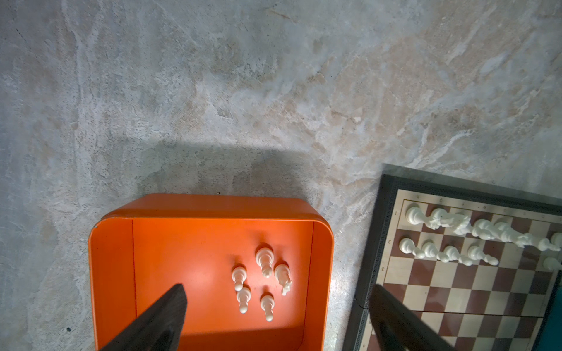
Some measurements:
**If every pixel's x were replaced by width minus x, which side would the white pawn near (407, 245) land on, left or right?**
left

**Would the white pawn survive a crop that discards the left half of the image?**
yes

